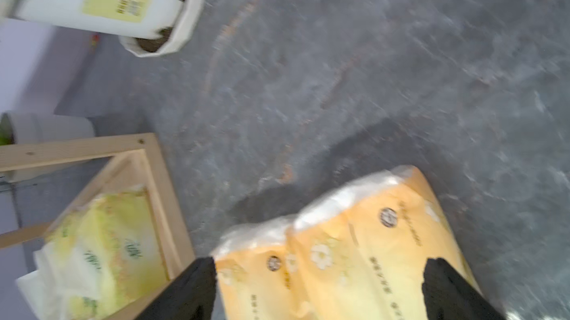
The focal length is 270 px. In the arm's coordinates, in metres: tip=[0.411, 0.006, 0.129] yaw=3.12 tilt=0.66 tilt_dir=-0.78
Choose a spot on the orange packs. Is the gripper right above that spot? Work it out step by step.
Orange packs: pixel (346, 264)
Going straight down, the gripper lands at: (383, 207)
Offset right in the image ≈ -0.022 m
Offset up in the image ≈ -0.037 m
Image right, in the arm's axes = (cos(yaw), sin(yaw)) = (cos(3.12), sin(3.12)) = (-1.000, 0.022)
Image up, in the arm's axes = (-sin(yaw), cos(yaw)) = (-0.022, -1.000)
Move = offset right × image right + offset up × image up = -0.022 × (-1.000, 0.022) + (-0.037) × (-0.022, -1.000) = (0.023, 0.037) m
Target = tip + move = (0.411, 0.006) + (0.023, 0.037) = (0.434, 0.043) m
Length of the move = √(0.023² + 0.037²) = 0.044 m
Lined up (within 0.02 m)? 0.044 ≥ 0.02, so no
